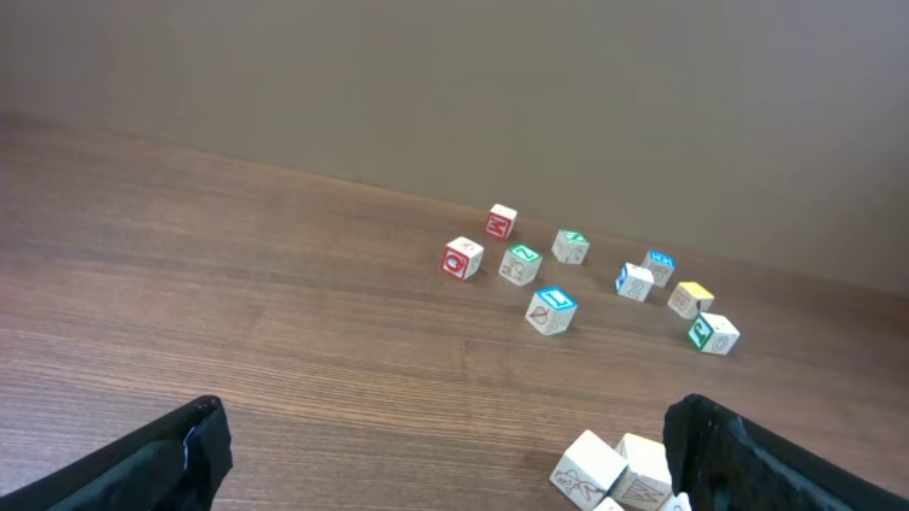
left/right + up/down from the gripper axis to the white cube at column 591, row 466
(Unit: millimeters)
The in-plane displacement from the gripper axis to the white cube at column 591, row 466 amounts to 80 millimeters to the right and 158 millimeters down.
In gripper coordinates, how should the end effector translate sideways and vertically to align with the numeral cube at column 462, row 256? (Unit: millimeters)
To center the numeral cube at column 462, row 256 on the tool axis, the gripper moves 5 millimeters to the right and 128 millimeters down.
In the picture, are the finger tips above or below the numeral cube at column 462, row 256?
The finger tips appear below the numeral cube at column 462, row 256 in the picture.
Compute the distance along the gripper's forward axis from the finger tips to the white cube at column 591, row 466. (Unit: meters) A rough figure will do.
Along the gripper's pointing direction, the white cube at column 591, row 466 lies ahead of the fingertips by 0.12 meters.
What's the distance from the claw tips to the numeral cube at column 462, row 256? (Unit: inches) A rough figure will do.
The gap between the jaw tips and the numeral cube at column 462, row 256 is about 14 inches.
